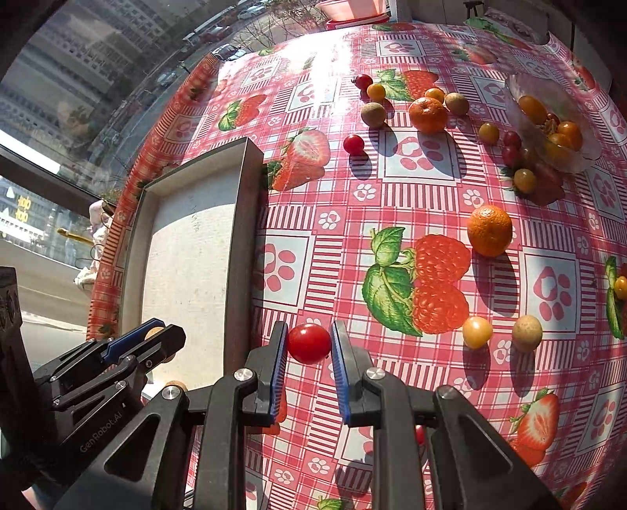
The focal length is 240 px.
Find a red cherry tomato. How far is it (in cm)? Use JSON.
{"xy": [308, 343], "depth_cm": 10.5}
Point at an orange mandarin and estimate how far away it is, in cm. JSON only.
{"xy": [490, 230], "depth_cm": 12.8}
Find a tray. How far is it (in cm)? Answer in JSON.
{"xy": [188, 267], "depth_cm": 25.8}
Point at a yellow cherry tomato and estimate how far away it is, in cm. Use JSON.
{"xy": [477, 332], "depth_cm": 12.7}
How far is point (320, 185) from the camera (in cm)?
22.3
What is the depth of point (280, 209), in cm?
23.1
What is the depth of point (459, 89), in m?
0.187
